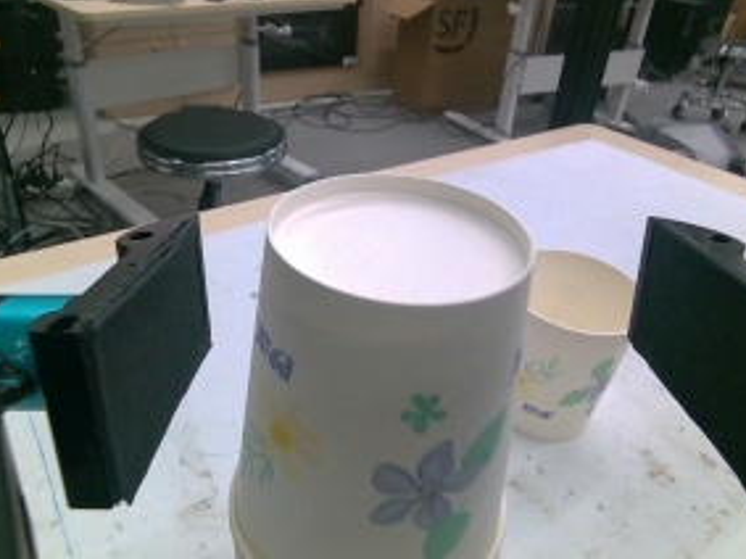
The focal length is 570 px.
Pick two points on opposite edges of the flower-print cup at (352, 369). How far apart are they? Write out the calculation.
True size: about 5.1 cm
Opposite edges: (251, 359), (510, 387)
Size in the image = sqrt((510 - 251)^2 + (387 - 359)^2) = 261 px
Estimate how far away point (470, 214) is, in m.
0.13
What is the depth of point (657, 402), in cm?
33.0
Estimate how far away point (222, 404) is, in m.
0.31
